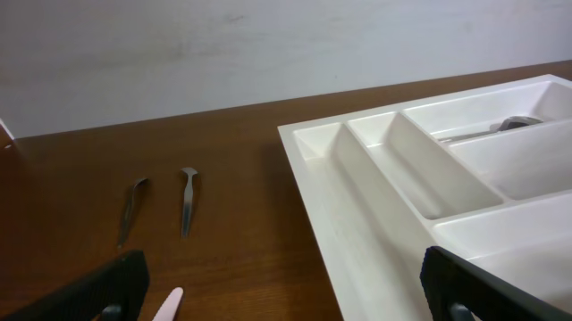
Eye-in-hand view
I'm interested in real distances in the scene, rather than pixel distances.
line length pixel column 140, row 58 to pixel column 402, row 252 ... 53.6 cm
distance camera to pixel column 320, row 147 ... 41.3 cm
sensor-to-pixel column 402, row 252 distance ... 27.7 cm
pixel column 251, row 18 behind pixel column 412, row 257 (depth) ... 25.1 cm
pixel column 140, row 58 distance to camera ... 53.1 cm
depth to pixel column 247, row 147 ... 46.9 cm
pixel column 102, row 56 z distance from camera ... 52.2 cm
